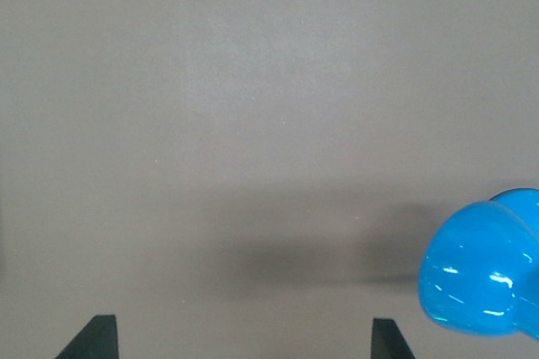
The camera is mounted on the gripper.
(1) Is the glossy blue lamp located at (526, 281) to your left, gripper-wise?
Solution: nope
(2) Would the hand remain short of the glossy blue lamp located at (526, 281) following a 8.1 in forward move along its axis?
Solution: nope
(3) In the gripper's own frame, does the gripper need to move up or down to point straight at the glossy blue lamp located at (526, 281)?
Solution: down
